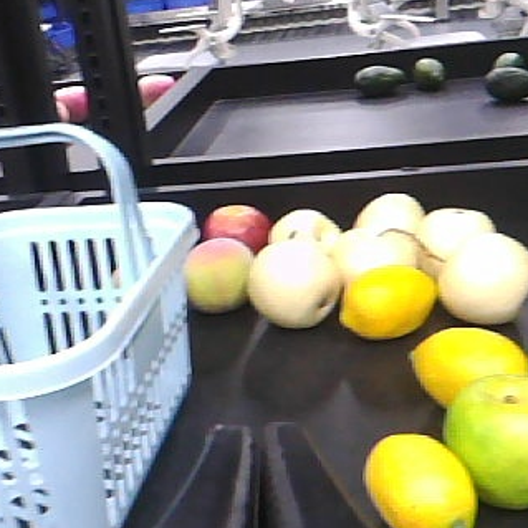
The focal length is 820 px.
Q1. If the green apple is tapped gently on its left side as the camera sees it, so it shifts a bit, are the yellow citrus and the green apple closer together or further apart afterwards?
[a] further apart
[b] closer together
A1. a

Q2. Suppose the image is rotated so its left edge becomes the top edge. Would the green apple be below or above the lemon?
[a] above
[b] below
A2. b

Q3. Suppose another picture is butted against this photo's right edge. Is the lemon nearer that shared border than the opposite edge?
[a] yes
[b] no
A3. a

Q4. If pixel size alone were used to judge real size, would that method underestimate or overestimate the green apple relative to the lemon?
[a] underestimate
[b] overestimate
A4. b

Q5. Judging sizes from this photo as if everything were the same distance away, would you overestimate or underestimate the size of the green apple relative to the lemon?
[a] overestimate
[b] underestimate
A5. a

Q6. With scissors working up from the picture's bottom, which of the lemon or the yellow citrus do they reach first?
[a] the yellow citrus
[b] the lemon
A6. a

